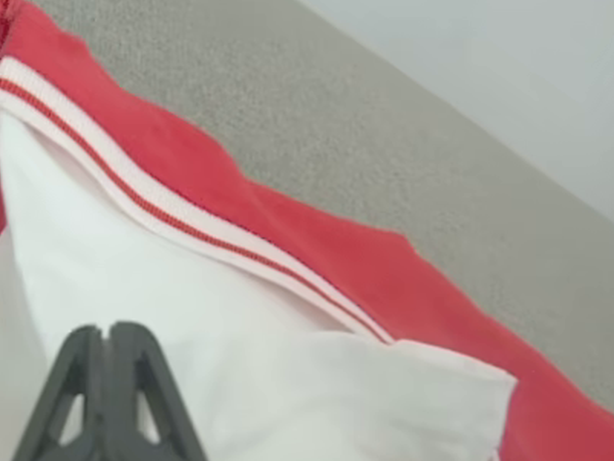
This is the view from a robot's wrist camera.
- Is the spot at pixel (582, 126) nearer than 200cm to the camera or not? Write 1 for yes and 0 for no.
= 1
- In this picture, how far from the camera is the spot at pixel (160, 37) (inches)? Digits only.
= 11.3
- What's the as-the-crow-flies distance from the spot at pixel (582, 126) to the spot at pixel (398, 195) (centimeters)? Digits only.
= 51.1
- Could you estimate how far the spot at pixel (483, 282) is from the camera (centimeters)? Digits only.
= 35.8
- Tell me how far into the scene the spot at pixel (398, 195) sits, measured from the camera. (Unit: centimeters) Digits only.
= 35.3
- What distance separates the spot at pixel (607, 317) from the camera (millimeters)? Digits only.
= 456
